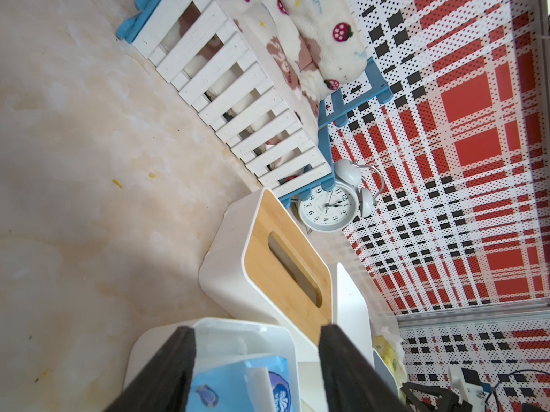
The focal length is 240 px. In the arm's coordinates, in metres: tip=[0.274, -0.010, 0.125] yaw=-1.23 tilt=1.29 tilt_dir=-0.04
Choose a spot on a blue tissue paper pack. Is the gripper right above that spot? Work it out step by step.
Blue tissue paper pack: pixel (244, 387)
Where the gripper would land: (114, 358)
Gap right in the image ≈ 0.054 m
Gap up in the image ≈ -0.014 m
Image right, in the arm's axes = (cos(yaw), sin(yaw)) = (cos(-1.23), sin(-1.23)) = (0.334, -0.942)
Image up, in the arm's axes = (-sin(yaw), cos(yaw)) = (0.942, 0.334)
Move = gap right × image right + gap up × image up = 0.054 × (0.334, -0.942) + (-0.014) × (0.942, 0.334) = (0.005, -0.056) m
Goal = tip + move = (0.274, -0.010) + (0.005, -0.056) = (0.279, -0.066) m
Length of the move = √(0.005² + (-0.056)²) = 0.056 m
Lined up (within 0.02 m)? 0.056 ≥ 0.02, so no
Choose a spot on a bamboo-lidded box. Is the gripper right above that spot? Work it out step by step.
Bamboo-lidded box: pixel (279, 216)
Where the gripper would land: (114, 358)
Gap right in the image ≈ 0.115 m
Gap up in the image ≈ 0.139 m
Image right, in the arm's axes = (cos(yaw), sin(yaw)) = (cos(-1.23), sin(-1.23)) = (0.334, -0.942)
Image up, in the arm's axes = (-sin(yaw), cos(yaw)) = (0.942, 0.334)
Move = gap right × image right + gap up × image up = 0.115 × (0.334, -0.942) + 0.139 × (0.942, 0.334) = (0.169, -0.062) m
Goal = tip + move = (0.274, -0.010) + (0.169, -0.062) = (0.443, -0.072) m
Length of the move = √(0.169² + (-0.062)²) = 0.180 m
Lined up (within 0.02 m)? 0.180 ≥ 0.02, so no
